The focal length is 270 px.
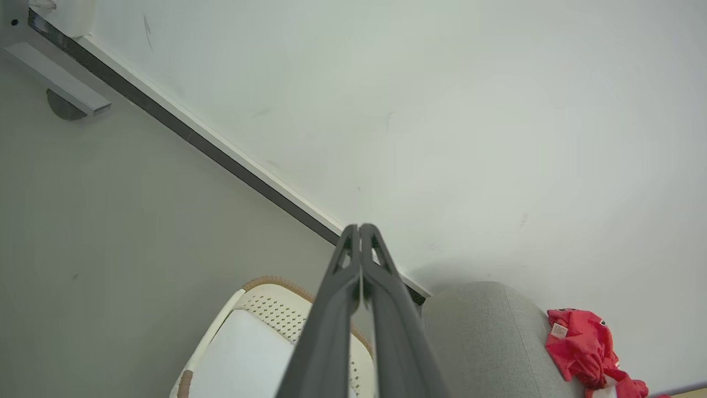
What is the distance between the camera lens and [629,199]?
602 millimetres

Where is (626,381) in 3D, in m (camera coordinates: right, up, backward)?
(0.491, -0.306, -0.449)

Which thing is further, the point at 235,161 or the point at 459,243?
the point at 459,243

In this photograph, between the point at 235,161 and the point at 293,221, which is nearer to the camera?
the point at 235,161

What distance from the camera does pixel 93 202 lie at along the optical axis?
445 millimetres

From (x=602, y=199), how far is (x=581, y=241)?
134mm

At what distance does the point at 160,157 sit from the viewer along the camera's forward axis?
579mm

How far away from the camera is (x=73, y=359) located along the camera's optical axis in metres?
0.329

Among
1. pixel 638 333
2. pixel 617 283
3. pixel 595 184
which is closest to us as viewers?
pixel 595 184

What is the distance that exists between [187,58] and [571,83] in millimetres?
752

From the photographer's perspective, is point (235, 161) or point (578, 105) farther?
point (235, 161)

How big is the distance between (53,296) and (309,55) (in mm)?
557

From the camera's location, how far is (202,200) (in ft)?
1.953

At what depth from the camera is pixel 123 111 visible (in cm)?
57.6

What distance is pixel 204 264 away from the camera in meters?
0.520

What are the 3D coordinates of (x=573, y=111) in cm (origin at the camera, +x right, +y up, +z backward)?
(43.1, 19.6, -51.0)

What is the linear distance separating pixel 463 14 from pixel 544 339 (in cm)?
64.8

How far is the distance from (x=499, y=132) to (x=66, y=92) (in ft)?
2.659

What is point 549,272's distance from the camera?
0.770m

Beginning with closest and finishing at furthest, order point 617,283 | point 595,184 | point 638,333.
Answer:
point 595,184 < point 617,283 < point 638,333

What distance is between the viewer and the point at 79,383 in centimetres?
32.1

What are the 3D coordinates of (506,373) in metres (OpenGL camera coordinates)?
(0.287, -0.304, -0.490)

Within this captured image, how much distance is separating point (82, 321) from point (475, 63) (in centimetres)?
75.0
